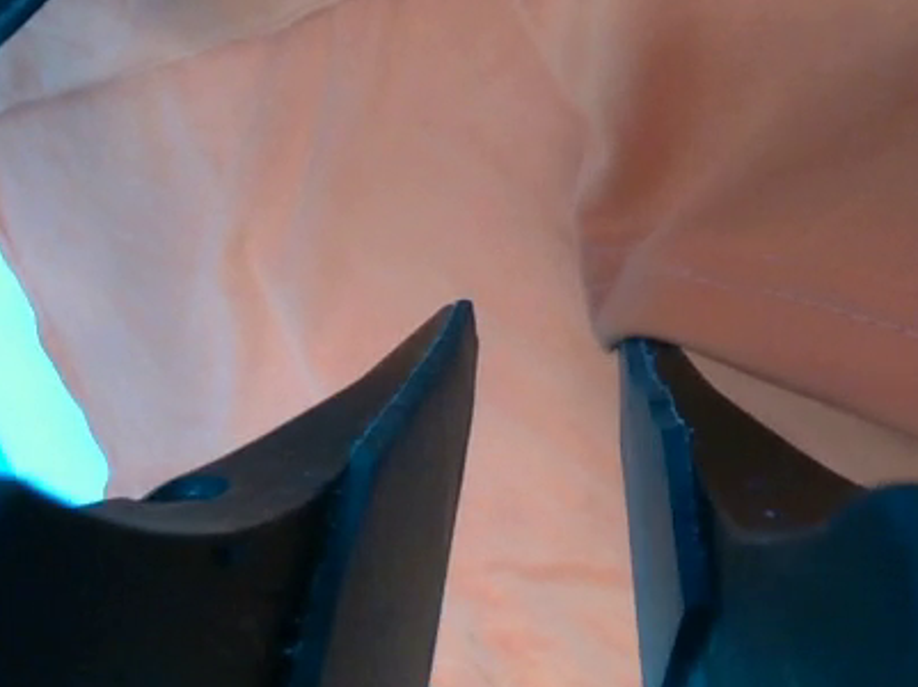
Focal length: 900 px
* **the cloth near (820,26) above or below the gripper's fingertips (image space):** above
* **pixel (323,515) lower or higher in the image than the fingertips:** lower
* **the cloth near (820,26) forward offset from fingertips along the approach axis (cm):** 2.1
